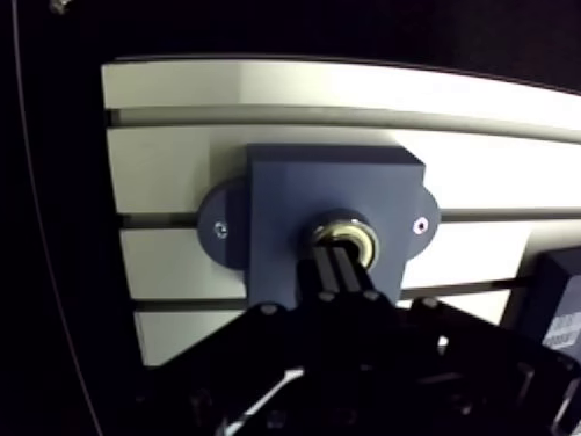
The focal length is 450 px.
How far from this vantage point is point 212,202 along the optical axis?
0.633ft

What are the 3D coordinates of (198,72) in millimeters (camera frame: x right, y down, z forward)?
(-37, -61, 176)

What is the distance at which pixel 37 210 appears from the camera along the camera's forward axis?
19.1 cm

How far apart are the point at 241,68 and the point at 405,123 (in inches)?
3.25

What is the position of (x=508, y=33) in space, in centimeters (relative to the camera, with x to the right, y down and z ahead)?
(11.1, -9.2, 19.1)

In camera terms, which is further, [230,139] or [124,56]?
[230,139]

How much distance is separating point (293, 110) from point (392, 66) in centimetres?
5.0

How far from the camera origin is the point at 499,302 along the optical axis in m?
0.27

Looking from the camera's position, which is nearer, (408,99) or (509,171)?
(408,99)

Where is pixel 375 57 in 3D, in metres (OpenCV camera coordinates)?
(0.039, -0.071, 0.188)

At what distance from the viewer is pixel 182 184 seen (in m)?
0.20

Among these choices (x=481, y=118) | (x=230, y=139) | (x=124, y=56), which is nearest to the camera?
(x=124, y=56)

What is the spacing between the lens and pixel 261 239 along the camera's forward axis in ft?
0.61

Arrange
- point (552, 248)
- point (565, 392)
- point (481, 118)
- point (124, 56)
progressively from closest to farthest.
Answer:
1. point (565, 392)
2. point (124, 56)
3. point (481, 118)
4. point (552, 248)

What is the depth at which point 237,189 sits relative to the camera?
19.1 cm

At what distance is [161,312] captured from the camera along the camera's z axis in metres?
0.23

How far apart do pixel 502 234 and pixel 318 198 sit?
130mm

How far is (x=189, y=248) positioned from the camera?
0.21m

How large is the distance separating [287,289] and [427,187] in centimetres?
8.8

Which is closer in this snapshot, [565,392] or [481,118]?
[565,392]

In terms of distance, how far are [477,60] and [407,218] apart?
0.285 feet

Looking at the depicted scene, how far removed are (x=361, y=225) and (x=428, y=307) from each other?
2.33 inches

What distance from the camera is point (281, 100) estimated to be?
7.37 inches
